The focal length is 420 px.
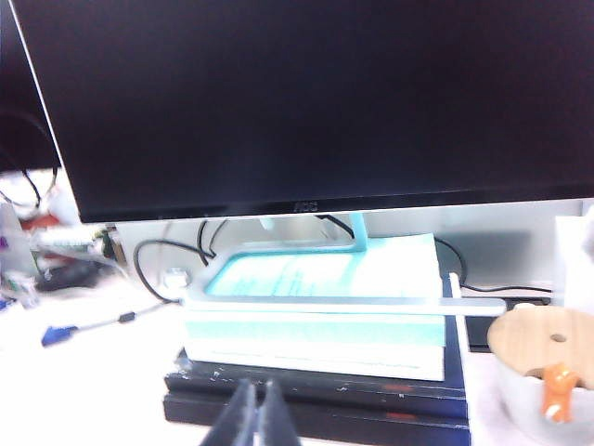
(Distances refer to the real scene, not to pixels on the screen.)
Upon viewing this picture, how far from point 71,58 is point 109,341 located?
1.218ft

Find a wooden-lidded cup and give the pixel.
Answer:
[543,371]

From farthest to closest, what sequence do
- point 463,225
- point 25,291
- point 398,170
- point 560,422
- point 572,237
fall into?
point 25,291 > point 463,225 > point 572,237 > point 398,170 > point 560,422

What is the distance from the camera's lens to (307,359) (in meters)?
0.40

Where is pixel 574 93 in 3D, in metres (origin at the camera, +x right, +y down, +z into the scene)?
(0.216, -0.102, 0.336)

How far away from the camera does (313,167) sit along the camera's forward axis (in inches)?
15.93

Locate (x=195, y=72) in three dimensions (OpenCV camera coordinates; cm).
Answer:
(-9.9, -13.8, 39.2)

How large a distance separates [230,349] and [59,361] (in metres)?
0.28

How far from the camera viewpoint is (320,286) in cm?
44.9

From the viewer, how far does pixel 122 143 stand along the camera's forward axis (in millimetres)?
437

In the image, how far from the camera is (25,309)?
705 mm

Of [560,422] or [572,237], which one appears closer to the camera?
[560,422]

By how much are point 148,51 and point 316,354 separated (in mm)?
323

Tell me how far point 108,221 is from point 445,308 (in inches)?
14.55

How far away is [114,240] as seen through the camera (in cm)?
78.1

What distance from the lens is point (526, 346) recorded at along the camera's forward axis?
34.8 cm

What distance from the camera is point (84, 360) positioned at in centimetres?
55.1

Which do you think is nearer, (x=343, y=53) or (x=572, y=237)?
(x=343, y=53)
